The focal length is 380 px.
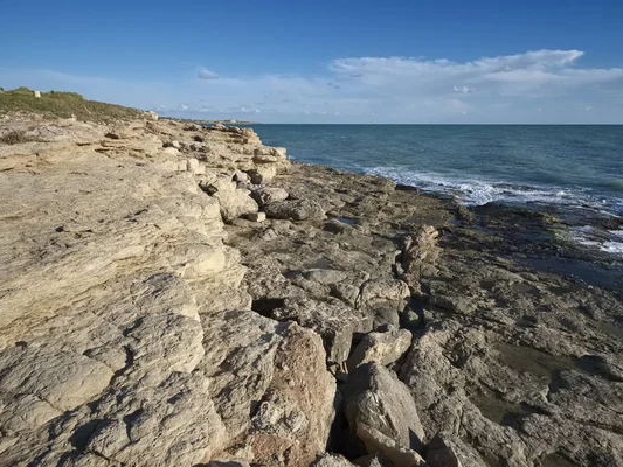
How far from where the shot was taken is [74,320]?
5357mm

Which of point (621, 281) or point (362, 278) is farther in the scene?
point (621, 281)

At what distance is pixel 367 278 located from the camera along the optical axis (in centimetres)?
1077

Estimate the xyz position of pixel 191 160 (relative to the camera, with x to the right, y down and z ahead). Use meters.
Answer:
(-4.83, -2.93, 15.19)

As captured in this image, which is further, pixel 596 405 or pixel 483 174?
pixel 483 174

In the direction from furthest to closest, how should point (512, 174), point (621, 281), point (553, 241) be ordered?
point (512, 174), point (553, 241), point (621, 281)

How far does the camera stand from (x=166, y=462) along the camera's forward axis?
3.80m

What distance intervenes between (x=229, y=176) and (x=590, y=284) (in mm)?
14797

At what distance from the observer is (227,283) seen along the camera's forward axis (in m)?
8.14

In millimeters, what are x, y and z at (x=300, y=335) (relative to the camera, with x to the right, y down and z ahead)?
(-168, 1657, 6097)

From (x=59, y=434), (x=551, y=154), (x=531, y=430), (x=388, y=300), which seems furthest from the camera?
(x=551, y=154)

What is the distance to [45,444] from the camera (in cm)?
378

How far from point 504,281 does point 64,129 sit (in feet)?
47.7

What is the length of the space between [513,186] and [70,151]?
2883cm

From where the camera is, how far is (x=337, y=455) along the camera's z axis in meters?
4.71

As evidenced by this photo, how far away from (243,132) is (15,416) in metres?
26.5

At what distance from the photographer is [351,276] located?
1073 cm

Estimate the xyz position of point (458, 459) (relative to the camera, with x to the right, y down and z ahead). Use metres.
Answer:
(1.99, 3.06, 5.06)

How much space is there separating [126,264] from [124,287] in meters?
0.65

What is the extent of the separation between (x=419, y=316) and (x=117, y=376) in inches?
295

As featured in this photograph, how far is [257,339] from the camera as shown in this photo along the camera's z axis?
6.05 m

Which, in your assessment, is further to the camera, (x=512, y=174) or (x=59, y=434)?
(x=512, y=174)

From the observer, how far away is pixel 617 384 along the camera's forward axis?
7.61 meters
